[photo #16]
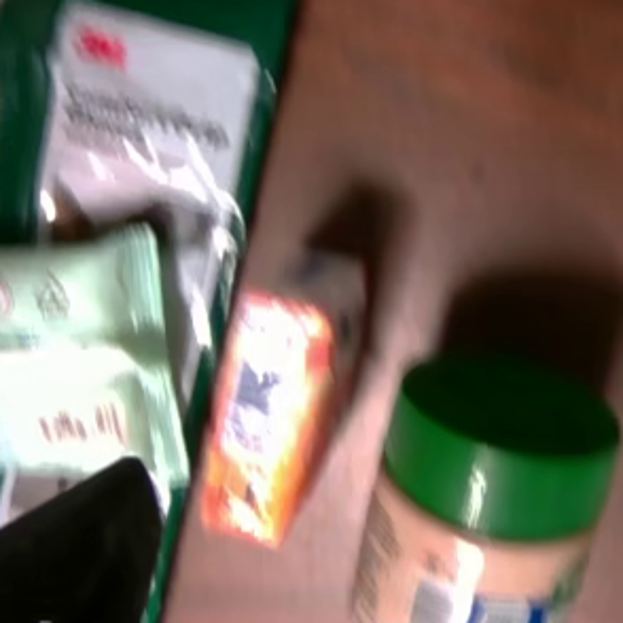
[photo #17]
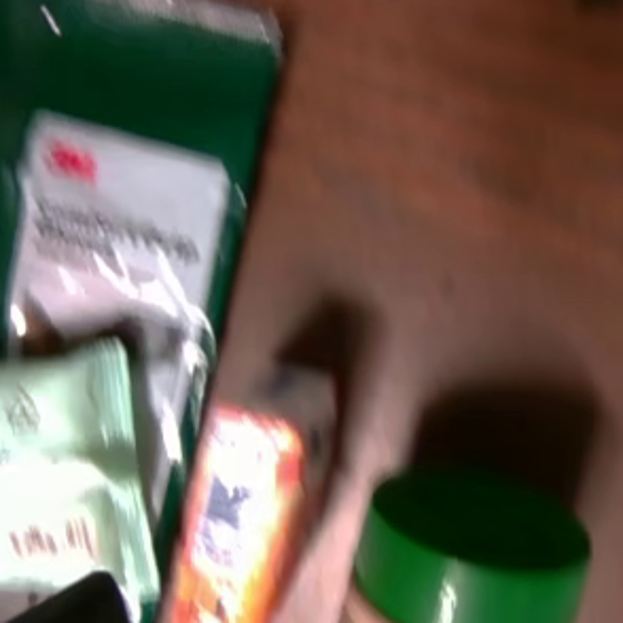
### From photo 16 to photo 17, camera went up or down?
up

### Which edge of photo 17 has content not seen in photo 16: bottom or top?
top

